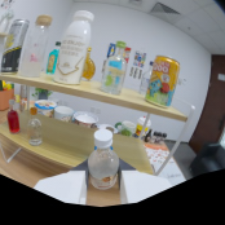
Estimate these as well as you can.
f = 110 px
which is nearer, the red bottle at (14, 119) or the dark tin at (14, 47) Closer: the dark tin
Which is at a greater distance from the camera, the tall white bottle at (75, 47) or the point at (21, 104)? It would be the point at (21, 104).
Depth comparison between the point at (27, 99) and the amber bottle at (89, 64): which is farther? It's the point at (27, 99).
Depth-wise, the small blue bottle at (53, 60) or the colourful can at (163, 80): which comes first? The colourful can is in front.
